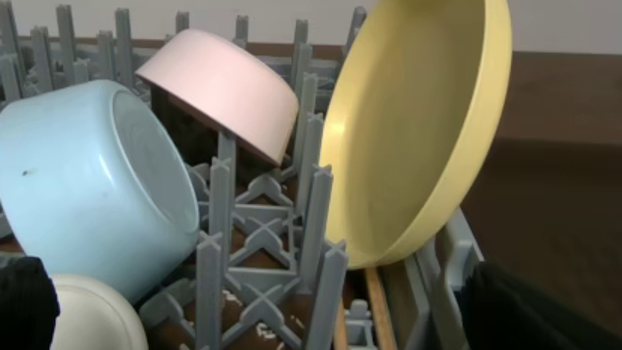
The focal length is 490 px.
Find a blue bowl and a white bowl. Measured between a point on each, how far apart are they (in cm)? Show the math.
Blue bowl: at (89, 187), depth ~ 19.7 cm
White bowl: at (223, 92), depth ~ 28.9 cm
Difference in the image plane ~ 6.3 cm
Depth difference = 28.9 - 19.7 = 9.2 cm
Straight-line distance = sqrt(difference in the image plane**2 + depth difference**2) = sqrt(6.3**2 + 9.2**2) = 11.2 cm
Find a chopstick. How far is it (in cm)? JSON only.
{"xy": [385, 322], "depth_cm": 25.6}
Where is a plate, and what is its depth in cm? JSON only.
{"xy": [421, 126], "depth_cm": 26.7}
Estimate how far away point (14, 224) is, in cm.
19.1
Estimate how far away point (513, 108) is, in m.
0.512
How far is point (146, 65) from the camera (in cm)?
31.1
